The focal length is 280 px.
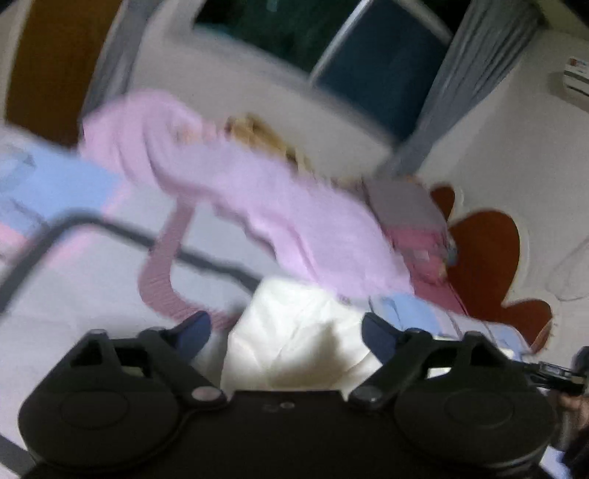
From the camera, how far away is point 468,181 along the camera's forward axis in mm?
1596

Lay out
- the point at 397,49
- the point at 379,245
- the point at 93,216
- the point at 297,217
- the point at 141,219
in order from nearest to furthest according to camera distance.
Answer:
the point at 93,216 → the point at 141,219 → the point at 297,217 → the point at 379,245 → the point at 397,49

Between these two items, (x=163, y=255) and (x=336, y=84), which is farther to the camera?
(x=336, y=84)

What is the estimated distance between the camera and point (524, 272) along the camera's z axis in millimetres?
1032

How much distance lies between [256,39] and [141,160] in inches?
46.21

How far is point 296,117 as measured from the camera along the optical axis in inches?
58.17

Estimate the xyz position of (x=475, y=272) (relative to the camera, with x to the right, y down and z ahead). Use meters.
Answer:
(1.038, 0.123, 1.313)

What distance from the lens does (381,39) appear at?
4.041 ft

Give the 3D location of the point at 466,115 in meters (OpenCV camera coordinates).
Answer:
(1.254, -0.987, 1.514)

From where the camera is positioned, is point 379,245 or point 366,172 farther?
point 366,172

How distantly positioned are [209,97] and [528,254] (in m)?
1.93

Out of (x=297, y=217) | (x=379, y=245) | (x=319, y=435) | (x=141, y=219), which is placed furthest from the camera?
(x=379, y=245)

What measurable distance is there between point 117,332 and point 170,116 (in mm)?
721

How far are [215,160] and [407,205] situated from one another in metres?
1.19

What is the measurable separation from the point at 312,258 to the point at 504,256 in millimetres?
1354

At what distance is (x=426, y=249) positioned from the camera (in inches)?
51.34

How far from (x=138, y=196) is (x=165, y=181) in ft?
0.68

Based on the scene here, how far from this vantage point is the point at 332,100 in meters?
1.45

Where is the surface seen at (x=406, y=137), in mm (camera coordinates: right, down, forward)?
(781, -783, 1662)

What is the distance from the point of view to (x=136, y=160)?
1.713 ft

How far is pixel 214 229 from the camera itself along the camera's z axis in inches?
12.63

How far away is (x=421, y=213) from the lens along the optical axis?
1383mm

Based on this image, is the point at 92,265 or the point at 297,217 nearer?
the point at 92,265
